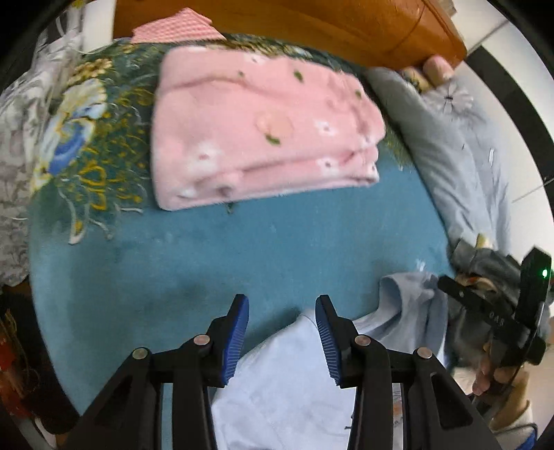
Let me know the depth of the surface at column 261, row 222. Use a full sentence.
From where the picture was taken, the surface at column 261, row 222 is about 22.0 cm away.
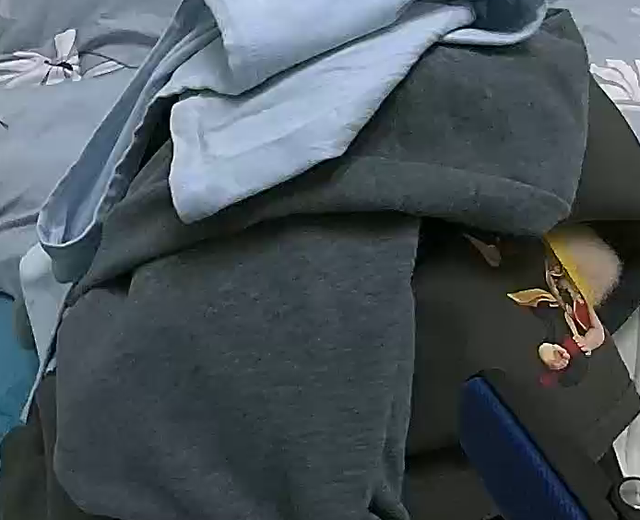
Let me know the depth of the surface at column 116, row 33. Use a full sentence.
From where the picture was taken, the surface at column 116, row 33 is about 70.6 cm away.
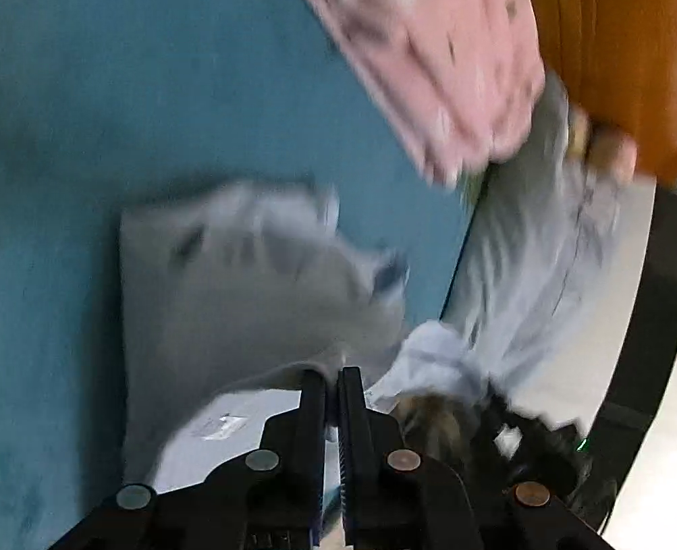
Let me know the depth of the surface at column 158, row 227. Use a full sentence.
From where the picture was taken, the surface at column 158, row 227 is about 16.0 cm away.
